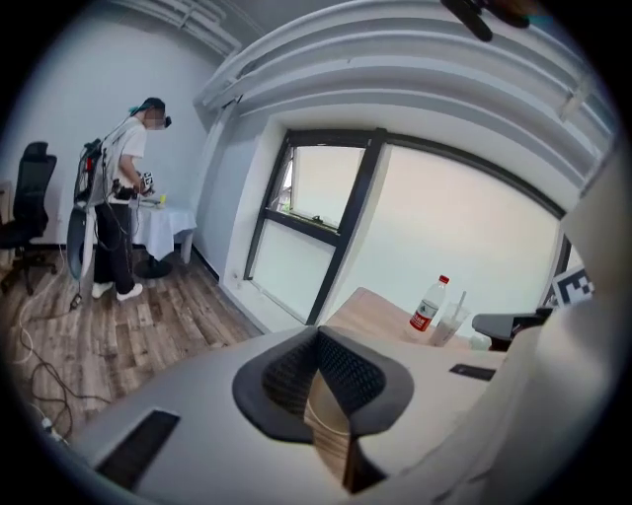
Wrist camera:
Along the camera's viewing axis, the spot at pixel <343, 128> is 100.6 cm out.
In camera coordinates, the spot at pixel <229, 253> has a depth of 129.4 cm.
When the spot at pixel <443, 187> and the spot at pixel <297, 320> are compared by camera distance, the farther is the spot at pixel <297, 320>.
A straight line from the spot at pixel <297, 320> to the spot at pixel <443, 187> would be 154.1 cm long.
